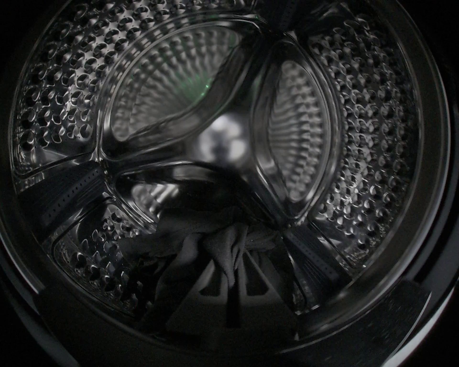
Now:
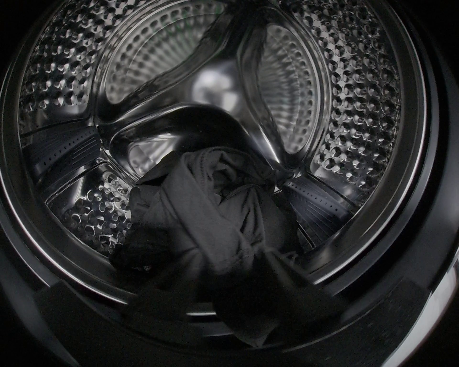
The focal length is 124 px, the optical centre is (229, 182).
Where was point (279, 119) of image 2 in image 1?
[286, 166]
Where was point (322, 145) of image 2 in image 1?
[327, 194]
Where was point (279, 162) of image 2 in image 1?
[281, 209]
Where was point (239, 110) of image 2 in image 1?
[246, 162]
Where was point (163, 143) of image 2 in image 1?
[169, 186]
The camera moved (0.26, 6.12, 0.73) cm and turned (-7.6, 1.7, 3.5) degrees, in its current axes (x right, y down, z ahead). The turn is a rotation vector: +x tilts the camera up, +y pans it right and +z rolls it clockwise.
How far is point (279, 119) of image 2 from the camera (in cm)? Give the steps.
Same point in image 1: (286, 166)
Lens distortion: too large to triangulate
Depth ≈ 22.9 cm
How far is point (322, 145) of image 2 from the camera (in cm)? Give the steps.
Same point in image 1: (327, 194)
Lens distortion: too large to triangulate
Depth ≈ 21.8 cm
